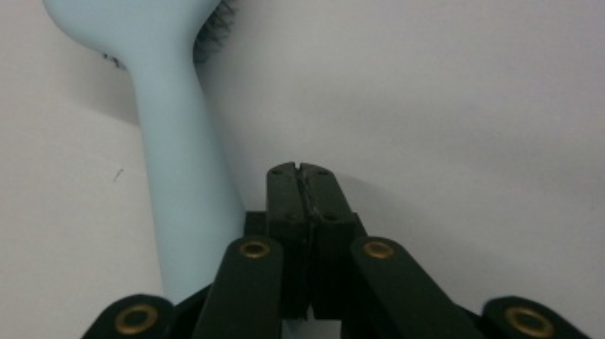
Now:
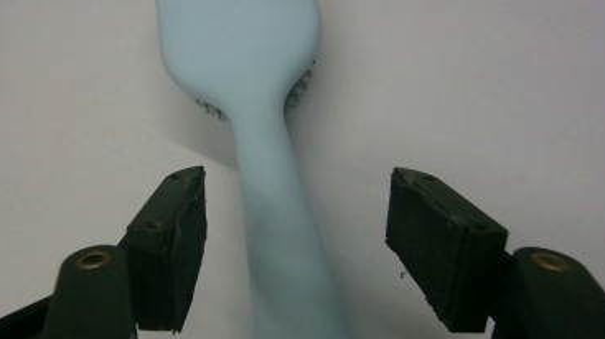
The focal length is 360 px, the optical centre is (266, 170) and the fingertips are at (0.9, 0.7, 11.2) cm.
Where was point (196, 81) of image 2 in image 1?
[85, 26]
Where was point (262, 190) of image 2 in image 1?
[164, 140]
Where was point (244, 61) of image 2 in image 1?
out of view
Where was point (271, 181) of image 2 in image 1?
[174, 131]
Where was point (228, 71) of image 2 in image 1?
[121, 11]
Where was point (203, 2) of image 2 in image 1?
out of view
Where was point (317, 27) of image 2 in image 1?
out of view
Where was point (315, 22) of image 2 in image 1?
out of view
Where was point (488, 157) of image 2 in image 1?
[435, 90]
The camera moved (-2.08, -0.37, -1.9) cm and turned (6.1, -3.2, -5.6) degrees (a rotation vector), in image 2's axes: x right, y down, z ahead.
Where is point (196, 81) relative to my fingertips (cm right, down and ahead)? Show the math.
Match in image 1: (85, 26)
Lens distortion: small
Corrected for the turn = (85, 26) rotated by (-6.1, 3.2, 5.6) degrees = (128, 57)
Disparity in x = 128 − 196 = -68 px
Pixels from centre = 128 − 266 = -138 px
Depth = (focal length × move right − pixels from centre × move ahead) / disparity = (360 × (-2.08) − (-138) × (-1.9)) / (-68) = (-748.8 − 262.2) / (-68) = -1011 / (-68) = 14.9 cm
Right of the camera = (x − centre x) × depth / focal length = (196 − 266) × 14.9 / 360 = -2.9 cm
Down from the camera = (y − centre y) × depth / focal length = (81 − 170) × 14.9 / 360 = -3.7 cm
From the fingertips = (right, down, depth) − fingertips = (-2.9, -3.7, 14.9) − (0.9, 0.7, 11.2) = (-3.8, -4.4, 3.7) cm
Between the fingers? no
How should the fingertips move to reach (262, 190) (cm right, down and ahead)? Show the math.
Match in image 1: (164, 140)
Lens distortion: small
Corrected for the turn = (164, 140) rotated by (-6.1, 3.2, 5.6) degrees = (187, 170)
Disparity in x = 187 − 262 = -75 px
Pixels from centre = 187 − 266 = -79 px
Depth = (focal length × move right − pixels from centre × move ahead) / disparity = (360 × (-2.08) − (-79) × (-1.9)) / (-75) = (-748.8 − 150.1) / (-75) = -898.9 / (-75) = 12.0 cm
Right of the camera = (x − centre x) × depth / focal length = (262 − 266) × 12.0 / 360 = -0.1 cm
Down from the camera = (y − centre y) × depth / focal length = (190 − 170) × 12.0 / 360 = 0.7 cm
From the fingertips = (right, down, depth) − fingertips = (-0.1, 0.7, 12.0) − (0.9, 0.7, 11.2) = (-1.0, 0.0, 0.8) cm
Between the fingers? maybe
